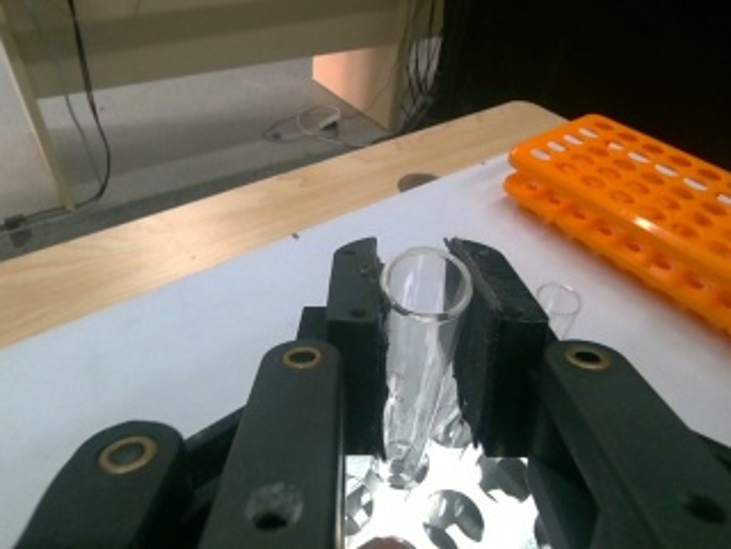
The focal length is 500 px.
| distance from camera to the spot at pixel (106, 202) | 149 centimeters |
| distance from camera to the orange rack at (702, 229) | 31 centimeters |
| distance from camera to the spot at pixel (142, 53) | 128 centimeters |
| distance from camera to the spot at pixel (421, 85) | 177 centimeters |
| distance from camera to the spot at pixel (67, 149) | 166 centimeters |
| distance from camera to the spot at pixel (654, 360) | 30 centimeters |
